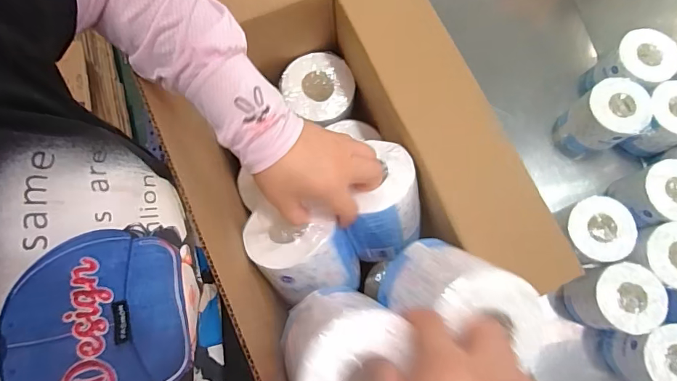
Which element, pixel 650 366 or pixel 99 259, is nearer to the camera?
pixel 99 259

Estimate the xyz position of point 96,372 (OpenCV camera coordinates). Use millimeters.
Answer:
(-121, 91, 212)

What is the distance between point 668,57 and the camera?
702mm

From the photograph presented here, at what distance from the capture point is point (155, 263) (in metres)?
0.25

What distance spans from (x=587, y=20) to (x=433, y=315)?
94.3cm

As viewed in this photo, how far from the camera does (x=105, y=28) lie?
1.073 ft

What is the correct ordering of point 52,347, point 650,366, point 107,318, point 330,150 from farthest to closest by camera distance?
point 650,366, point 330,150, point 107,318, point 52,347

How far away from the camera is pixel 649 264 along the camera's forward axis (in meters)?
0.63

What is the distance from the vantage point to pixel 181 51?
1.095 feet

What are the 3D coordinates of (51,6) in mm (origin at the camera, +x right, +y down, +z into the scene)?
(-163, -104, 238)

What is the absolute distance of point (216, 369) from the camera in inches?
11.62

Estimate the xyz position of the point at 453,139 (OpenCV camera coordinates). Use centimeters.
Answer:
(15.1, -6.7, 54.5)

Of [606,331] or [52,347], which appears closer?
[52,347]

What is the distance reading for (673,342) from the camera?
1.958 ft

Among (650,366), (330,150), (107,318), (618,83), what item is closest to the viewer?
(107,318)

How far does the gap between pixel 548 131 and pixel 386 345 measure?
2.270ft

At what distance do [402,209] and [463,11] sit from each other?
77.3 centimetres

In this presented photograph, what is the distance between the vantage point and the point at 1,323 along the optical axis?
187 millimetres

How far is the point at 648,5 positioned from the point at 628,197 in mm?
495

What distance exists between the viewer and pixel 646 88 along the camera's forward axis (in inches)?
27.42

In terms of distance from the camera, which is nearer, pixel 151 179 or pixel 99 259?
pixel 99 259

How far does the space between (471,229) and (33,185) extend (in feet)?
1.51

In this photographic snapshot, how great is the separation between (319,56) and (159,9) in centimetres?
29.3
